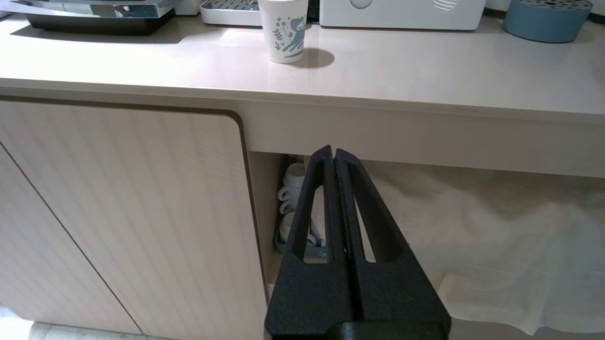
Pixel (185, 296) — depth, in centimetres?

84.8cm

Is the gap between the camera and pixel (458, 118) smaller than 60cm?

Yes

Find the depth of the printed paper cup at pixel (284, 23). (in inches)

18.5in

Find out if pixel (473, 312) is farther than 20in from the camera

Yes

